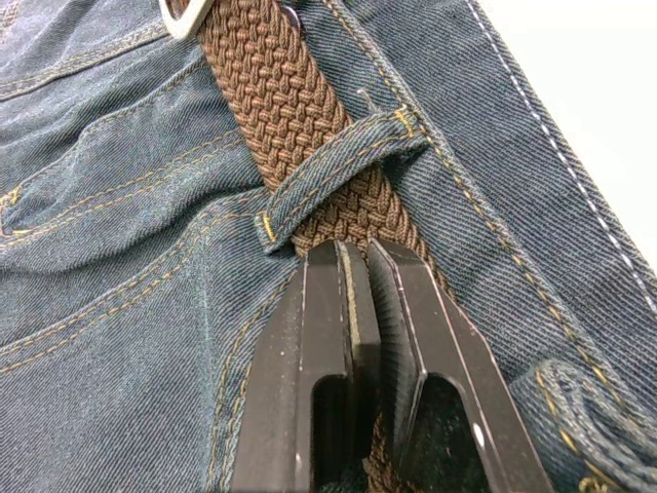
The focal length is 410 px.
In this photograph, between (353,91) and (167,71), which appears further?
(167,71)

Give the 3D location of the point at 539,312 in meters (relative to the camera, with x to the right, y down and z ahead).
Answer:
(0.044, 0.014, 0.082)

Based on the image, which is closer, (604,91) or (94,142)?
(604,91)

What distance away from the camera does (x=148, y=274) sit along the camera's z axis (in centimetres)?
12.2

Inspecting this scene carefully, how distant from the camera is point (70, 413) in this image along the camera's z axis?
0.112 meters

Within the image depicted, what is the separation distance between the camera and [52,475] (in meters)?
0.105

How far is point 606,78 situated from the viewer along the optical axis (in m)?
0.109

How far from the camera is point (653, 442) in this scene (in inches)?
2.59

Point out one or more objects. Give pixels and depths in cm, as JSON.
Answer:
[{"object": "braided belt", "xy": [299, 114], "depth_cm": 11.0}]

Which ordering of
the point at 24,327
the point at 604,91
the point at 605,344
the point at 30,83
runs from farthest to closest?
the point at 30,83 → the point at 24,327 → the point at 604,91 → the point at 605,344

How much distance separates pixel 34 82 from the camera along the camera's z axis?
20.7cm

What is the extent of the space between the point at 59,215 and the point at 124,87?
0.178 ft

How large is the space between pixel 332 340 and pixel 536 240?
0.203 ft

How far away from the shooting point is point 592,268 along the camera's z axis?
0.090 m

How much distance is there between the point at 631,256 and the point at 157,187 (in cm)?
13.0

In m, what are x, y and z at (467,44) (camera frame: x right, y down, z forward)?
(0.041, -0.058, 0.117)

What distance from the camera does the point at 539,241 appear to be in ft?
0.311
